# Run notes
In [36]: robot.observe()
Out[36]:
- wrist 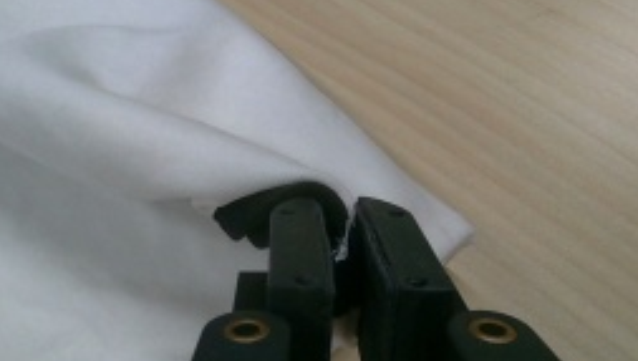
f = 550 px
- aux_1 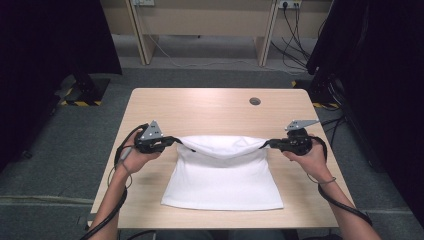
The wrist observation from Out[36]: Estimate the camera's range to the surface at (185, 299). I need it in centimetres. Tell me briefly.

Around 16.6 cm.

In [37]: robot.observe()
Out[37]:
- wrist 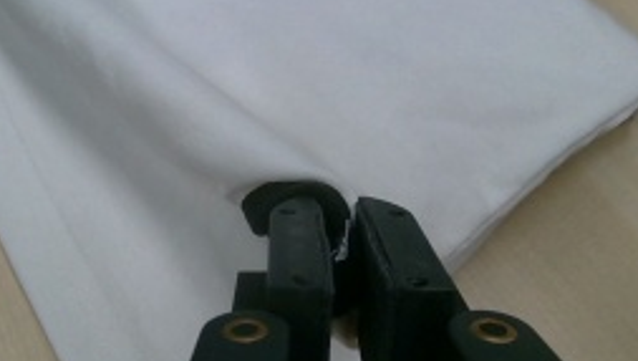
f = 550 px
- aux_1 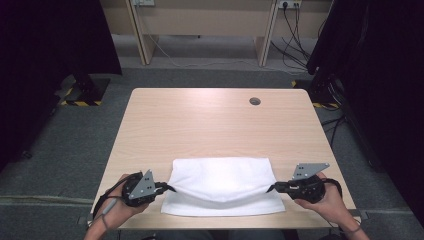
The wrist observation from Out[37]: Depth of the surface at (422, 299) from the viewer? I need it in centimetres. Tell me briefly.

Looks like 7.7 cm.

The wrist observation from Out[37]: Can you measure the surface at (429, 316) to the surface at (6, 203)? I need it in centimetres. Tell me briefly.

approx 13.0 cm

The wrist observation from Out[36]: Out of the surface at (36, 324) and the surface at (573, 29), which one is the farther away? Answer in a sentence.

The surface at (573, 29) is farther.

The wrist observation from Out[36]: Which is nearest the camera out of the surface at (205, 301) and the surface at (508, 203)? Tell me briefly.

The surface at (205, 301), it seems.

